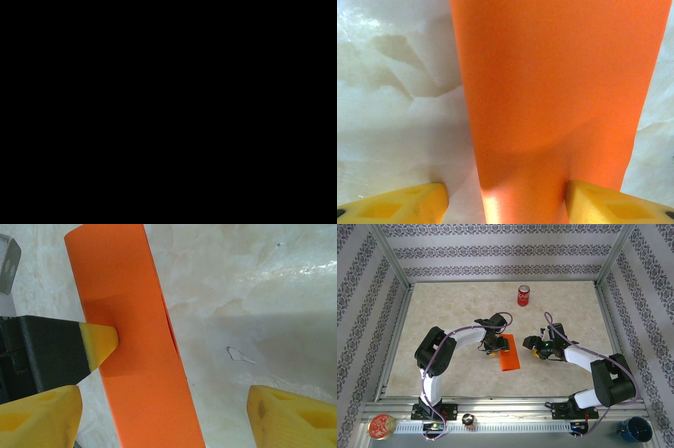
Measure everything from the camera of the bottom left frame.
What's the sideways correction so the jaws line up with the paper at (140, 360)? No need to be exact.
left: 0.02 m
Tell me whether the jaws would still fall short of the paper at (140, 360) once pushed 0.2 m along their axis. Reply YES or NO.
NO
